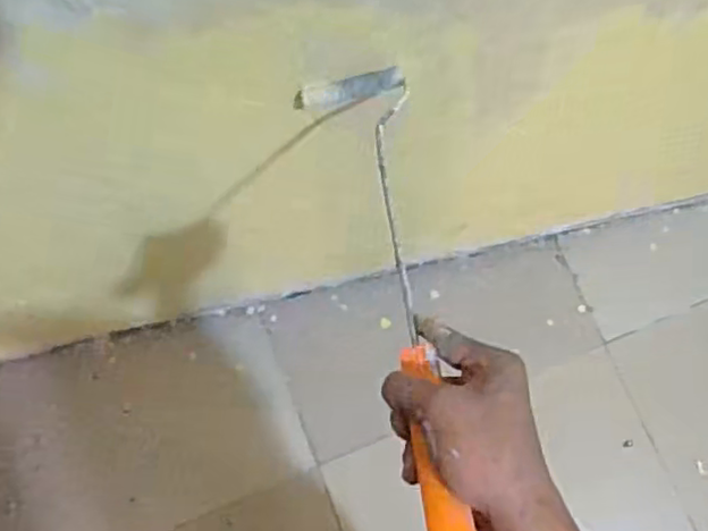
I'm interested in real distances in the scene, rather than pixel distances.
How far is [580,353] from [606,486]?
255 mm

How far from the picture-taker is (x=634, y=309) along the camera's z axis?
1417mm

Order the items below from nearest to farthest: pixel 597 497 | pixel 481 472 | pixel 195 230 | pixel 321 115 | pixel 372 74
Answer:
pixel 481 472
pixel 372 74
pixel 321 115
pixel 195 230
pixel 597 497

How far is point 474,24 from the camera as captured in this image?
30.60 inches

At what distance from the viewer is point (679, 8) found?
0.824m

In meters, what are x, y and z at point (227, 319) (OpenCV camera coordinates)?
(-0.242, 0.106, 1.501)

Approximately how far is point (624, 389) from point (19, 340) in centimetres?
111.6

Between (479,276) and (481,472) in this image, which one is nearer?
(481,472)

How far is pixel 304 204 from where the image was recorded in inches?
58.27

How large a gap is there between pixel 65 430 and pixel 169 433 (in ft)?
0.613

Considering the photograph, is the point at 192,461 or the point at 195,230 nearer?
the point at 195,230

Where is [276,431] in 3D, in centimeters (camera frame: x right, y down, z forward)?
(-14.6, 32.1, 146.8)

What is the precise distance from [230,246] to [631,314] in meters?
0.798

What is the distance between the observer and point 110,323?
4.854 ft

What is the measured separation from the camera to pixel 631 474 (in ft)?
4.319

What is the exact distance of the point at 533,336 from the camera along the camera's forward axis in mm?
1448

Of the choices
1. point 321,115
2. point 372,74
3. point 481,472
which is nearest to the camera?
point 481,472

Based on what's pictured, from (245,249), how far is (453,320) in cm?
43.3

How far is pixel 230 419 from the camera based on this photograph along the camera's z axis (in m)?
1.480

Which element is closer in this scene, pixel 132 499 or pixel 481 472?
pixel 481 472

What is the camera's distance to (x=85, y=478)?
4.786ft

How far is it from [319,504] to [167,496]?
28.3 cm

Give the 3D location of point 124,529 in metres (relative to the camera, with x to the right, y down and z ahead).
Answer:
(-0.417, 0.487, 1.439)
